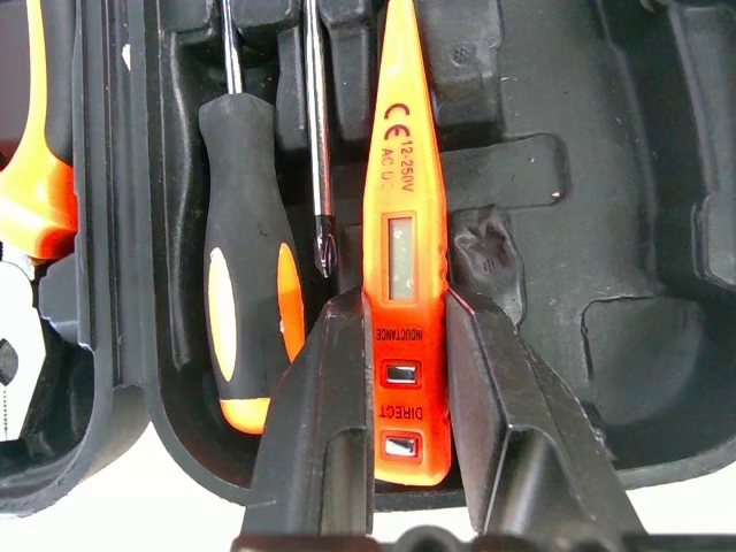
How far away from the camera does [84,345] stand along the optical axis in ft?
0.339

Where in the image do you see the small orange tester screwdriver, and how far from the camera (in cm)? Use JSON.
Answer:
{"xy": [403, 219], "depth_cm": 9.5}

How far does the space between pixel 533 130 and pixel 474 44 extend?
0.091 ft

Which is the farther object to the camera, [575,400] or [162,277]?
[162,277]

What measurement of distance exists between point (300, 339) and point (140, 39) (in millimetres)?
83

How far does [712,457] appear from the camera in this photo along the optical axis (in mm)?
86

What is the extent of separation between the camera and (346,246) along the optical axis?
0.374 feet

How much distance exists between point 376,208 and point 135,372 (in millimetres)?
66

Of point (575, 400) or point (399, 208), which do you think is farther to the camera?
point (399, 208)

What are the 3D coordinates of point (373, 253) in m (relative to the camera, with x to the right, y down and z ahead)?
(0.001, -0.005, 0.096)

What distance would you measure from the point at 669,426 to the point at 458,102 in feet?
0.284

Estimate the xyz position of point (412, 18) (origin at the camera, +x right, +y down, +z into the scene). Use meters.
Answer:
(0.010, -0.059, 0.103)

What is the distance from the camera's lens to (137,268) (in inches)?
4.16

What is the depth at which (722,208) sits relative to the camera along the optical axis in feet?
0.309

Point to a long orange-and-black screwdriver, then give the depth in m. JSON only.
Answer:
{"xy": [247, 311], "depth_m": 0.102}

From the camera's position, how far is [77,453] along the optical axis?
4.07 inches

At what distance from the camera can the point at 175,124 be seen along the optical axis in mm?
113

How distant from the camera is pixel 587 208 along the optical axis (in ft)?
0.373
